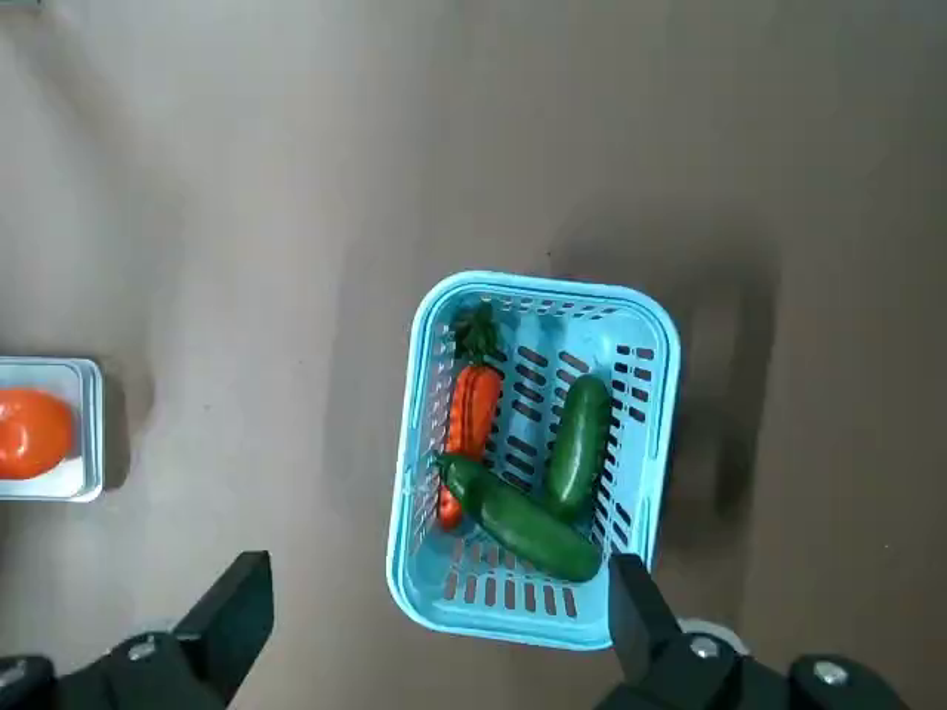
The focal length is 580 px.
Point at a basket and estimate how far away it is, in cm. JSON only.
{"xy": [540, 289], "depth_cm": 42.0}
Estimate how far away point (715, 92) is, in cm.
55.6
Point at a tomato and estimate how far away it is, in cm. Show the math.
Position in the image: (34, 435)
Opposite edges: (38, 391), (38, 475)
Apparent size = 475 - 391 = 84 px
True size ≈ 7.8 cm
Depth = focal length × true size / apparent size = 580 × 7.8 / 84 = 53.9 cm
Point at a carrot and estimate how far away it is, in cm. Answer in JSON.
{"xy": [471, 413], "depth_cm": 54.0}
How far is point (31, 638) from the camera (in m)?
0.61
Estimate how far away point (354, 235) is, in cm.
58.0
